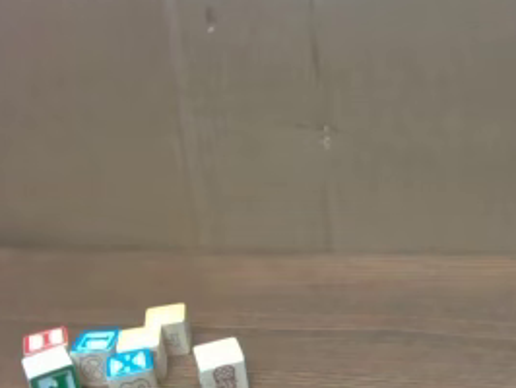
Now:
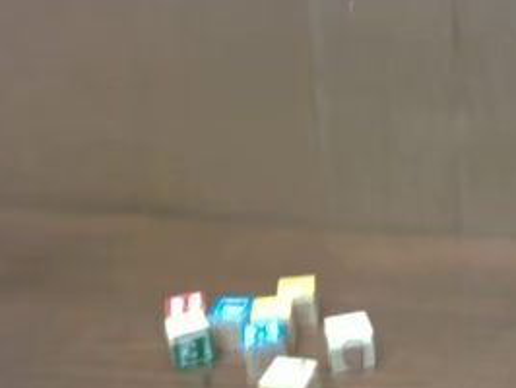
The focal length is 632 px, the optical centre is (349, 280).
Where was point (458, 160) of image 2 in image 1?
[327, 180]
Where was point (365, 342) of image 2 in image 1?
[237, 368]
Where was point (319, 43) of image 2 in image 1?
[181, 67]
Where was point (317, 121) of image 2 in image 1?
[184, 145]
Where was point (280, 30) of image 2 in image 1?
[140, 53]
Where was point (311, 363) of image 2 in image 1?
out of view
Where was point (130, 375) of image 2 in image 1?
out of view
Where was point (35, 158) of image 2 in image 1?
out of view
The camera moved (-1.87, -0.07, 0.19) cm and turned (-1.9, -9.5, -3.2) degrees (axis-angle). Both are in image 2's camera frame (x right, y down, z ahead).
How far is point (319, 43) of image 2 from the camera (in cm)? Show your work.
Match in image 1: (181, 67)
Lens distortion: small
Without the rotation = (181, 67) rotated by (1.9, 9.5, 3.2) degrees = (300, 44)
Parallax in x = 300 − 319 = -19 px
Pixels from centre = 300 − 349 = -49 px
Depth = (focal length × move right − pixels from centre × move ahead) / parallax = (632 × (-1.87) − (-49) × 0.19) / (-19) = (-1181.84 − (-9.31)) / (-19) = -1172.53 / (-19) = 61.7 cm
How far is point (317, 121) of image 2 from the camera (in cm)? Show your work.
Match in image 1: (184, 145)
Lens distortion: small
Without the rotation = (184, 145) rotated by (1.9, 9.5, 3.2) degrees = (299, 121)
Parallax in x = 299 − 317 = -18 px
Pixels from centre = 299 − 349 = -50 px
Depth = (focal length × move right − pixels from centre × move ahead) / parallax = (632 × (-1.87) − (-50) × 0.19) / (-18) = (-1181.84 − (-9.5)) / (-18) = -1172.34 / (-18) = 65.1 cm
